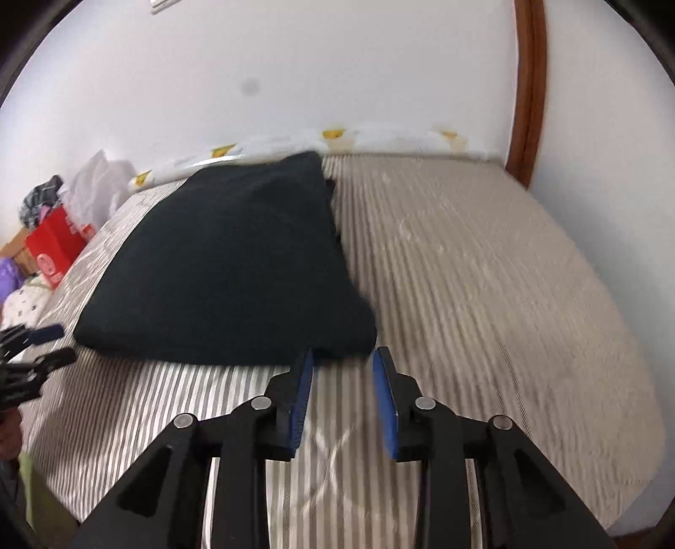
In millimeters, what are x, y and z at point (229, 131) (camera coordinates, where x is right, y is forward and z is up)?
(-255, 467, 343)

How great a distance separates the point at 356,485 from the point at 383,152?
50.7 centimetres

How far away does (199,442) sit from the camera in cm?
6.1

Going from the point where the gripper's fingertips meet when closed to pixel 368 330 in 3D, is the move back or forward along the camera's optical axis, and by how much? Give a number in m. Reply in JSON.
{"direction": "forward", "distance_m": 0.026}

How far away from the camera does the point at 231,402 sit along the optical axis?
15.7 cm

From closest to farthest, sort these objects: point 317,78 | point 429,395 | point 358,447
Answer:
1. point 358,447
2. point 429,395
3. point 317,78

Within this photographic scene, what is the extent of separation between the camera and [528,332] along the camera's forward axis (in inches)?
7.32

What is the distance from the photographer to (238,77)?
0.381 m

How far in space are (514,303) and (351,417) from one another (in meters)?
0.177

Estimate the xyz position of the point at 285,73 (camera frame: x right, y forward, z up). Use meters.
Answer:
(-0.120, 0.386, 0.426)

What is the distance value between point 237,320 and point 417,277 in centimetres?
15.8

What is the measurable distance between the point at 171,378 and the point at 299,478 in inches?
4.93

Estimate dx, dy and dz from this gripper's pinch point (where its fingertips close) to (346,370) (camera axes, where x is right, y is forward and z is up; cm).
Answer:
(-0.1, 4.6, -2.0)

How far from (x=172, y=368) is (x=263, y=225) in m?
0.137

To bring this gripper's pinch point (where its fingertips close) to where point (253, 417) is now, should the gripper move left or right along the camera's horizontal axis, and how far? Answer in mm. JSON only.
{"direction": "left", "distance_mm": 29}

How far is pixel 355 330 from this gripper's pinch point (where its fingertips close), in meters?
0.027

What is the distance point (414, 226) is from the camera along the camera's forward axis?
0.965 ft

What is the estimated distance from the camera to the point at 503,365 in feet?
0.554

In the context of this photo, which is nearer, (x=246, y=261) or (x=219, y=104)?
(x=246, y=261)

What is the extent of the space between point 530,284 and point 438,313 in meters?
0.118

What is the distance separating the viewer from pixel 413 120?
45.6 centimetres

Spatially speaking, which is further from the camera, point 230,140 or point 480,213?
point 230,140

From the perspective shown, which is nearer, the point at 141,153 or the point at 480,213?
the point at 480,213

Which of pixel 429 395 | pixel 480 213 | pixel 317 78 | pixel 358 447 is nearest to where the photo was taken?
pixel 358 447

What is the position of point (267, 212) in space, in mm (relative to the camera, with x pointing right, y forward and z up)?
(-63, 201, 61)

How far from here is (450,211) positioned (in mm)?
321

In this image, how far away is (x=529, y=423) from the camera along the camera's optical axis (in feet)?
0.439
